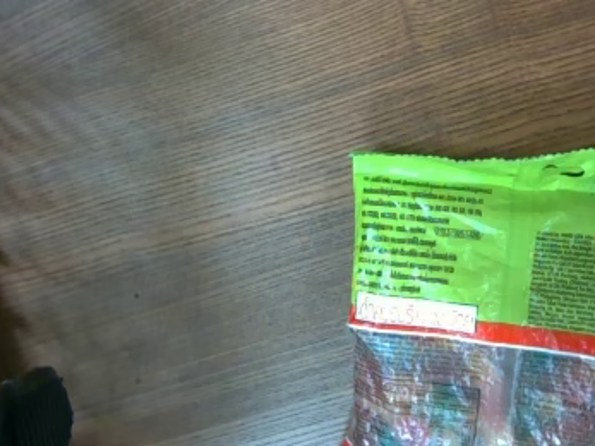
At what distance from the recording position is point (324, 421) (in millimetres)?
276

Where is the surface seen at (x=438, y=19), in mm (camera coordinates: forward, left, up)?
(233, -61, 88)

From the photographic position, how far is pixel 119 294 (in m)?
0.291

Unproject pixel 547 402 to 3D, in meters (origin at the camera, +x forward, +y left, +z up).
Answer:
(0.219, -0.101, -0.073)

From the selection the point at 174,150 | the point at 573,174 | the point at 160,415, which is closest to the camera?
the point at 573,174

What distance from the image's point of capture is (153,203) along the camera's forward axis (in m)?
0.278

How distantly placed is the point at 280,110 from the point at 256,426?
0.156 m

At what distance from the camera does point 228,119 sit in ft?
0.861

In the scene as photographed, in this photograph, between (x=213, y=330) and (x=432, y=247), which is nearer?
(x=432, y=247)

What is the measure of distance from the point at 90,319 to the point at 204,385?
2.68 inches

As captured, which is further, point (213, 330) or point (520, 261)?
point (213, 330)

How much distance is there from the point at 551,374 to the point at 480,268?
51mm

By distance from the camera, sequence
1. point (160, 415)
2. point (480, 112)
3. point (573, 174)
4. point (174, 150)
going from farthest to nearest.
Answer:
point (160, 415) → point (174, 150) → point (480, 112) → point (573, 174)

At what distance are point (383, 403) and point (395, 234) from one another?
0.077 m

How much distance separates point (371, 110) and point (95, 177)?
0.140m

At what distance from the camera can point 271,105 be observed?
0.842 ft

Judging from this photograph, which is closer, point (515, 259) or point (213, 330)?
point (515, 259)

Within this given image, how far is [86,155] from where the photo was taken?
282 millimetres

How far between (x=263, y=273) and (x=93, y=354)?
0.102 meters

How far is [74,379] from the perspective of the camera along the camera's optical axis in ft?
1.000

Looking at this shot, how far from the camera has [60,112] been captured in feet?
0.924

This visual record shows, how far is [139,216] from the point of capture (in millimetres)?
281

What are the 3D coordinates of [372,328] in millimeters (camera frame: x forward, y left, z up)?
(234, -32, -44)
